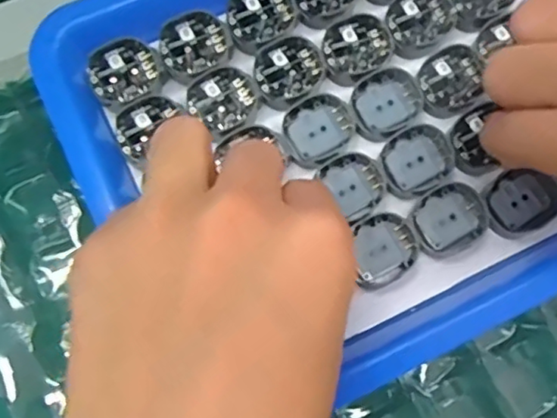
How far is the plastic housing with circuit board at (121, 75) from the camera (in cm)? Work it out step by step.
Endpoints: (92, 89), (157, 54)
Physical size ≈ 2.8 cm
Size in pixels = √((157 - 92)² + (89 - 54)²) = 74 px
Focal length ≈ 580 px
Depth = focal length × physical size / size in pixels = 580 × 2.8 / 74 = 21.9 cm
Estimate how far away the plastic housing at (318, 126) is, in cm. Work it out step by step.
Endpoints: (289, 144), (349, 114)
Physical size ≈ 2.6 cm
Size in pixels = √((349 - 289)² + (144 - 114)²) = 67 px
Depth = focal length × physical size / size in pixels = 580 × 2.6 / 67 = 22.5 cm
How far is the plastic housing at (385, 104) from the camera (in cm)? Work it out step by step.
Endpoints: (358, 128), (419, 89)
Physical size ≈ 2.8 cm
Size in pixels = √((419 - 358)² + (128 - 89)²) = 72 px
Depth = focal length × physical size / size in pixels = 580 × 2.8 / 72 = 22.6 cm
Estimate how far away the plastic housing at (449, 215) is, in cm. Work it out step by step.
Endpoints: (419, 237), (482, 203)
Physical size ≈ 2.8 cm
Size in pixels = √((482 - 419)² + (237 - 203)²) = 72 px
Depth = focal length × physical size / size in pixels = 580 × 2.8 / 72 = 22.6 cm
